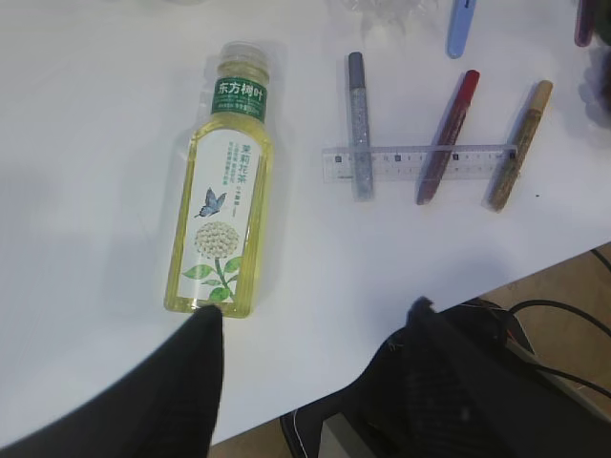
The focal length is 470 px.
Question: Work out whether the spot at (591, 268) or the spot at (82, 317) is the more distant one.
Answer: The spot at (591, 268).

Question: What's the distance from my viewpoint to the spot at (268, 409)?
Answer: Approx. 35.7 centimetres.

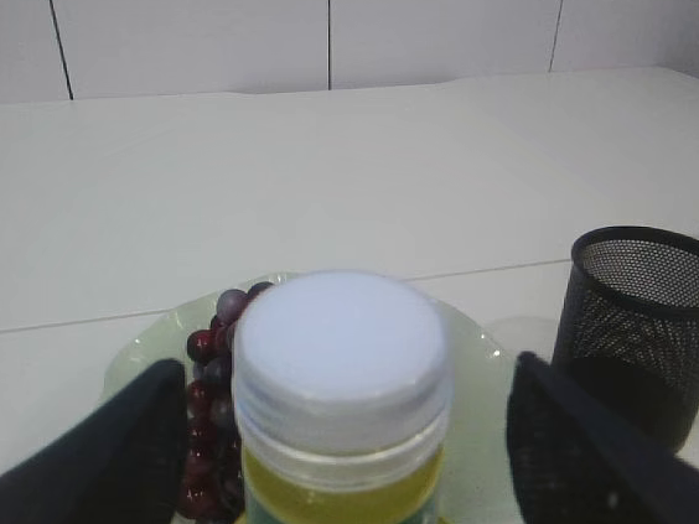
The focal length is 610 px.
Question: Work out whether the spot at (118, 285) or the spot at (198, 318) is the more distant one.
Answer: The spot at (118, 285).

Question: What's the distance from my viewpoint to the spot at (474, 216)?
Answer: Approx. 59.6 centimetres.

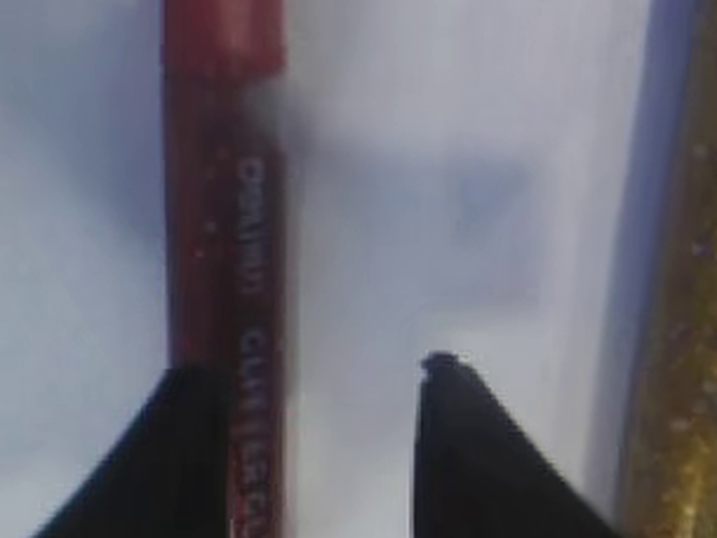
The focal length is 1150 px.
Question: What's the distance from my viewpoint to the spot at (391, 360)?
Answer: Approx. 15.3 centimetres.

